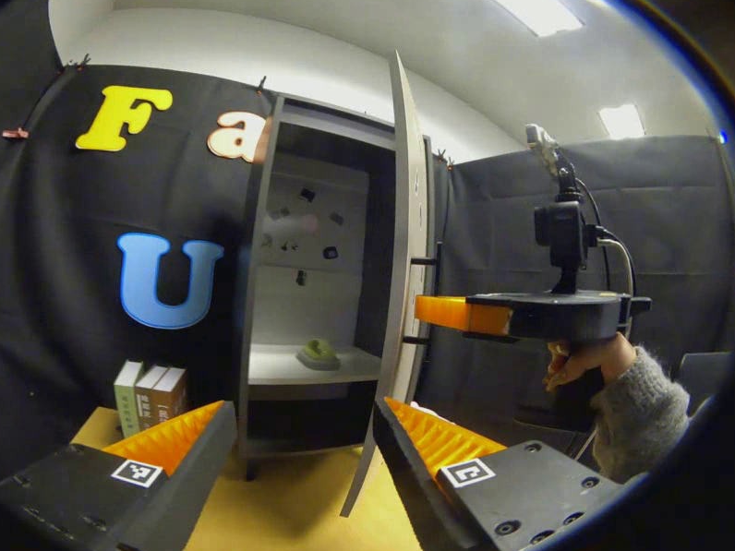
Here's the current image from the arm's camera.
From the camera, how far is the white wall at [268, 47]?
99.1 cm
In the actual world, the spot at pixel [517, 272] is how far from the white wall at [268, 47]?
174.5 cm
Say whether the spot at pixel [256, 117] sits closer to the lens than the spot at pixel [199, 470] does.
no
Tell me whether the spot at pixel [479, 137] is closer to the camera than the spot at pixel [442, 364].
no
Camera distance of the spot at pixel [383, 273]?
81.0 cm
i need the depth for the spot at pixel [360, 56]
130.6 cm
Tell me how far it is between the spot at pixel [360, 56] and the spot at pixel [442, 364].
201.5 cm
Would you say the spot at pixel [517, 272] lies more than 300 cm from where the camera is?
no
